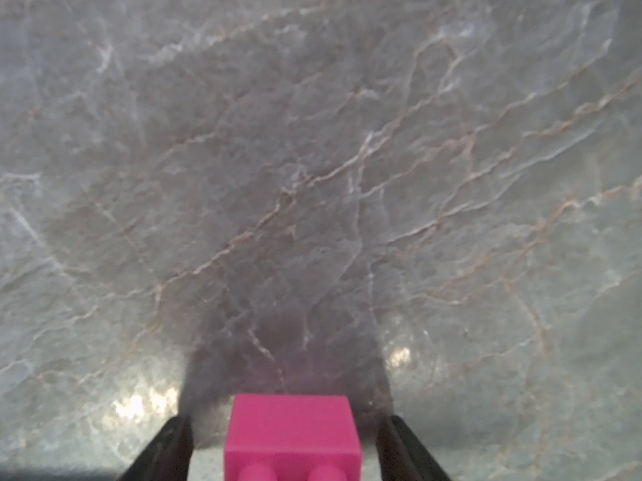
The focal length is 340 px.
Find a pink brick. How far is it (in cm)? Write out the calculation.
Position in the image: (294, 452)
Opposite edges: (225, 474), (359, 474)
Span in pixels = 359 - 225 = 134 px
True span ≈ 3.1 cm
Depth = focal length * true span / span in pixels = 340 * 3.1 / 134 = 7.9 cm
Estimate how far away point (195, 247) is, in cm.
8.4
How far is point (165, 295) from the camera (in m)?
0.087
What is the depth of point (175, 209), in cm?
8.2
